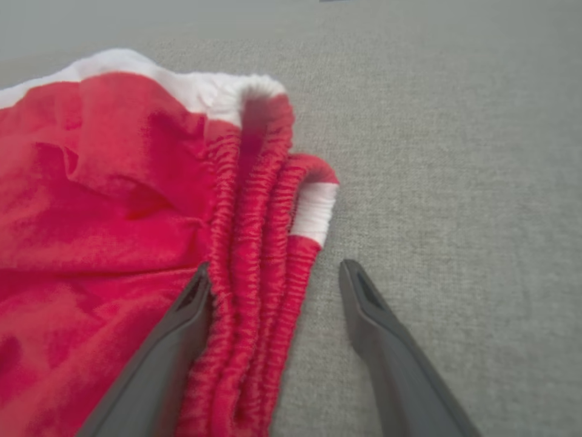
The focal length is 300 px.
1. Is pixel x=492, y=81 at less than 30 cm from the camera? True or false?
True
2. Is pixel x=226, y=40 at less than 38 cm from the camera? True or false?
True
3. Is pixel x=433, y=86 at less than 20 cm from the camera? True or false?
True
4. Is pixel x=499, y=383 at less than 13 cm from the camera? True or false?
True
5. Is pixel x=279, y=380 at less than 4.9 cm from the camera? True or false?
False
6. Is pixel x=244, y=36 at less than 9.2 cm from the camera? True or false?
False
